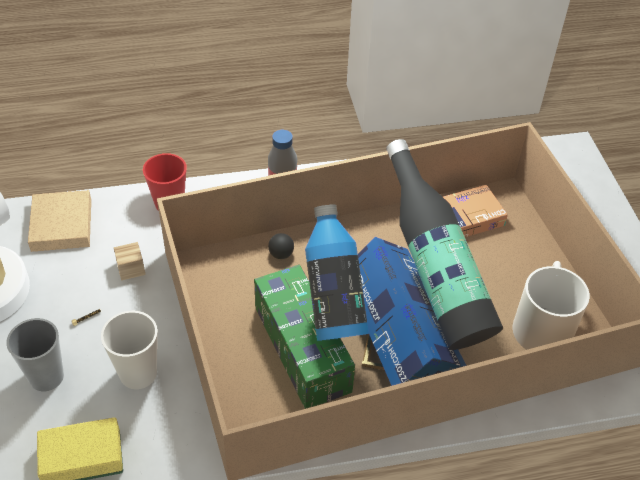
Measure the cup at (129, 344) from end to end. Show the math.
Physical size ≈ 10.5 cm
Edge pixels: (129, 311), (129, 387)
Apparent size = 387 - 311 = 76 px
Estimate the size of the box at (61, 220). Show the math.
Physical size ≈ 9.1 cm
Edge pixels: (30, 223), (90, 218)
Apparent size = sqrt((90 - 30)^2 + (223 - 218)^2) = 60 px
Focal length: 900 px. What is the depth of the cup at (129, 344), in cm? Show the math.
Depth = focal length * physical size / apparent size = 900 * 10.5 / 76 = 124.3 cm
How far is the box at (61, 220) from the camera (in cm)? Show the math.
Depth = focal length * physical size / apparent size = 900 * 9.1 / 60 = 136.5 cm
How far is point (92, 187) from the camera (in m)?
2.758
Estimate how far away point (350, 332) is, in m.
1.140
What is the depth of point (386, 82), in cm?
280.9
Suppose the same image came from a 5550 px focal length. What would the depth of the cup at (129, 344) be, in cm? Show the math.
Depth = focal length * physical size / apparent size = 5550 * 10.5 / 76 = 766.8 cm
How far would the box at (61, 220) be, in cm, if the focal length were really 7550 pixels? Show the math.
Depth = focal length * physical size / apparent size = 7550 * 9.1 / 60 = 1145.1 cm
